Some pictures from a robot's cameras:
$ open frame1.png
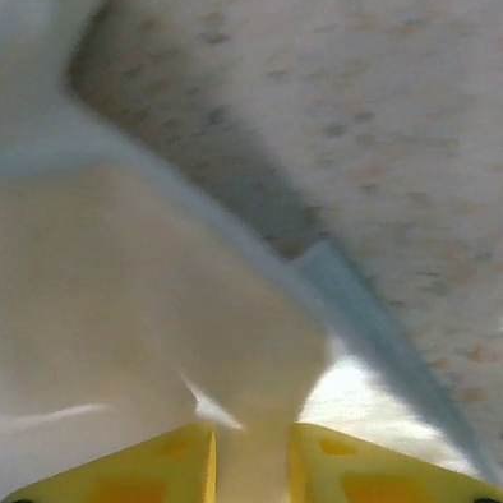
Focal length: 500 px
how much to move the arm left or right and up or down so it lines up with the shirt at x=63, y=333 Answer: 1.5 in to the left, 0.5 in up
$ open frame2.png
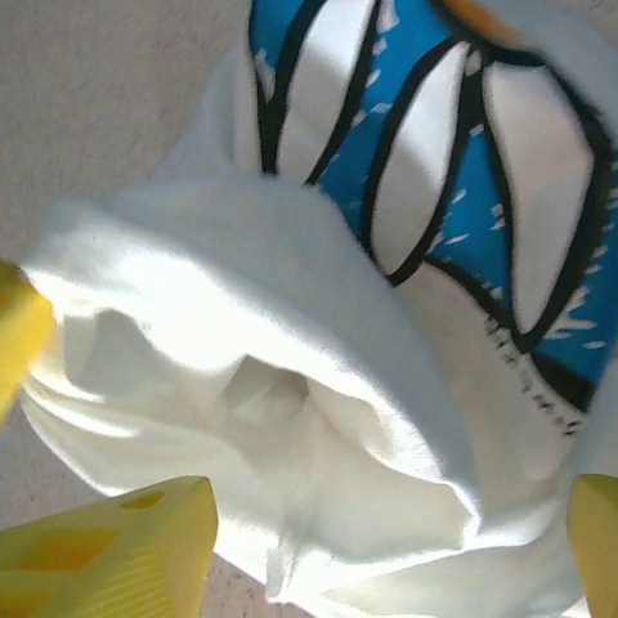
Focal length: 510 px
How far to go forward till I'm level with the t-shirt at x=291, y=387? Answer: 3.3 in
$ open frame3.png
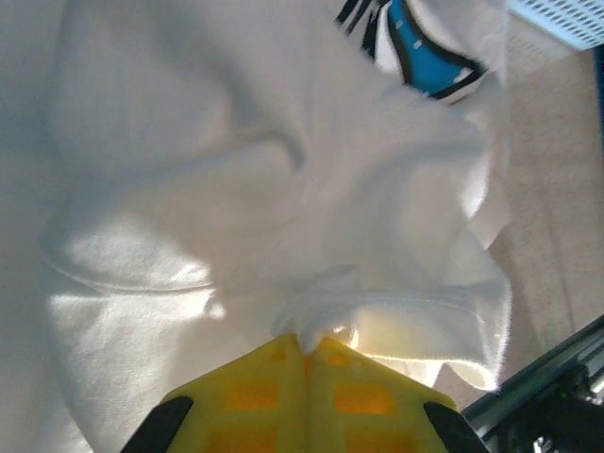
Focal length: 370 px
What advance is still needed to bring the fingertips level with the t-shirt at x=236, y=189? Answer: 1.8 in
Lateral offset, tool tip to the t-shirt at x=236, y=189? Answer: 0.9 in to the left
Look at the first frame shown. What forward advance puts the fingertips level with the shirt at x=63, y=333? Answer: 0.7 in
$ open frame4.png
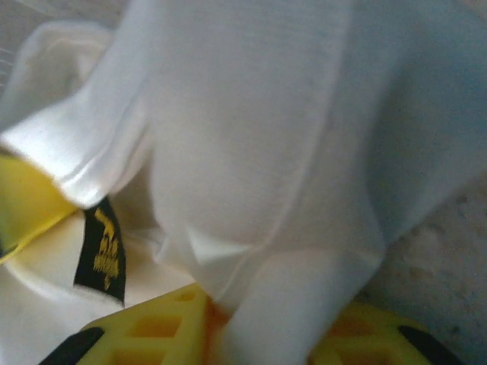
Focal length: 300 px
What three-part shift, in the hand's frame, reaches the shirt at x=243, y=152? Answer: 0.1 in to the left, 1.9 in up, 0.0 in forward
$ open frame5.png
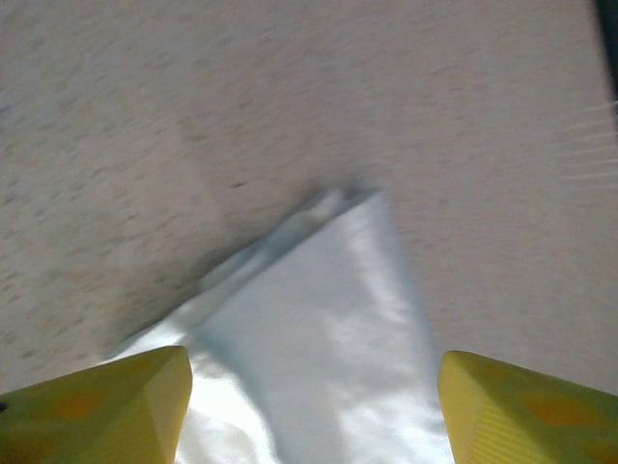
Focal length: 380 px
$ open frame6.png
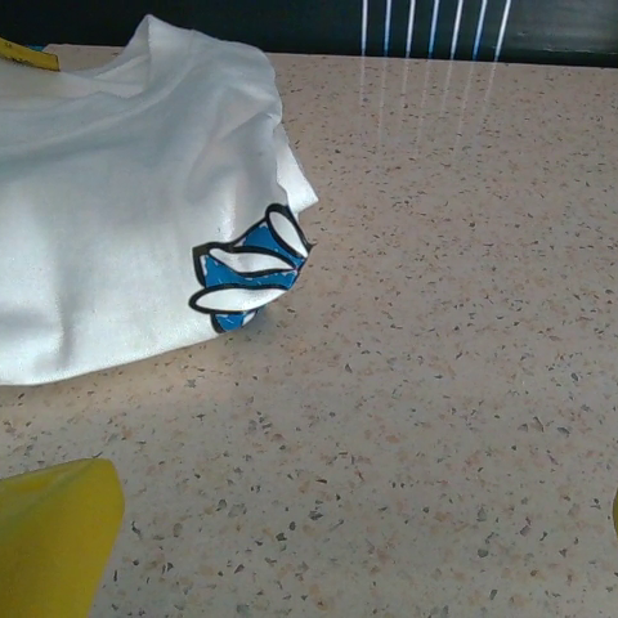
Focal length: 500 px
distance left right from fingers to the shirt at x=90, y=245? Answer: 3.8 in to the left
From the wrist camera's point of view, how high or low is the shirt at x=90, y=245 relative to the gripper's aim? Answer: 0.5 in up
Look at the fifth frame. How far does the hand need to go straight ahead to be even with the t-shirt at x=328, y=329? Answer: 4.8 in
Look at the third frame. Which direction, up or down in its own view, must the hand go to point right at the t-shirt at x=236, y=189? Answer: up
